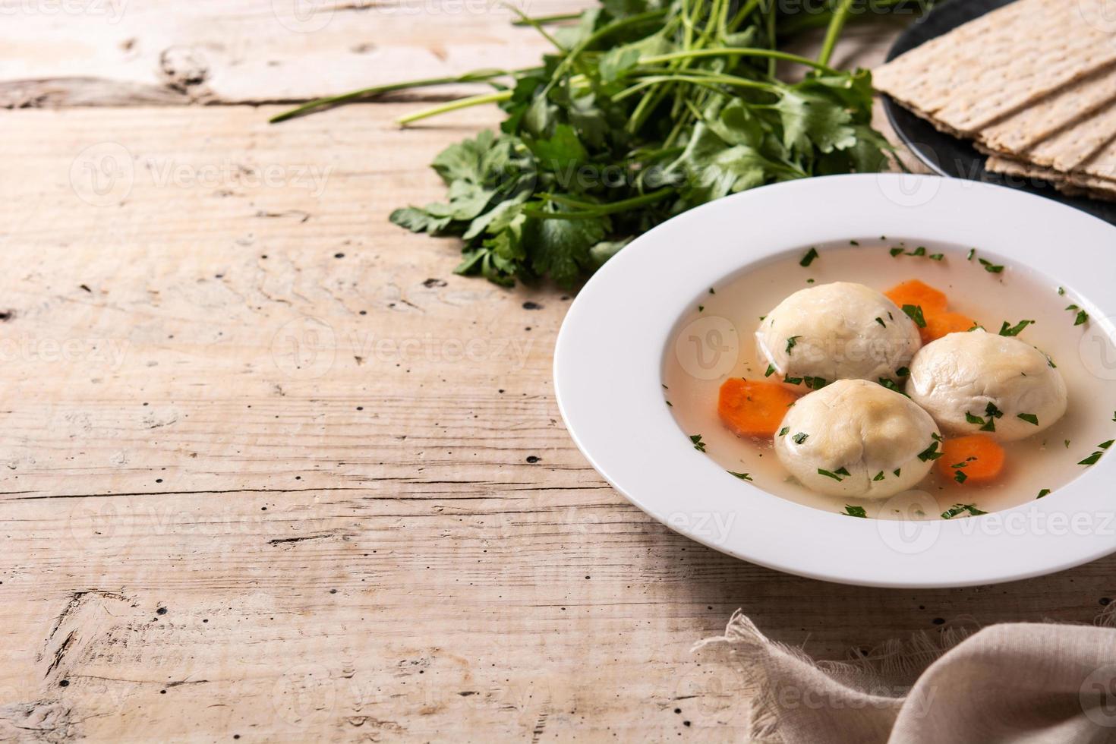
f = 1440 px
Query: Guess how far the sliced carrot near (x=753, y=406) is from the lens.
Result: Approximately 18.2 in.
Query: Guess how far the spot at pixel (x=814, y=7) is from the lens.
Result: Approximately 26.8 in.
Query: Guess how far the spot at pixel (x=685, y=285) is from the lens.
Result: Approximately 19.0 in.
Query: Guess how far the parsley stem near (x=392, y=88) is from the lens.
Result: Approximately 25.6 in.
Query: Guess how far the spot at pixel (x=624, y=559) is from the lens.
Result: Approximately 17.4 in.
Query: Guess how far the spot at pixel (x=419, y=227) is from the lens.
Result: Approximately 22.3 in.
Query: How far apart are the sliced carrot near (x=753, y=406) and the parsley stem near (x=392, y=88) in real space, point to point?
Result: Best guess: 10.7 in.
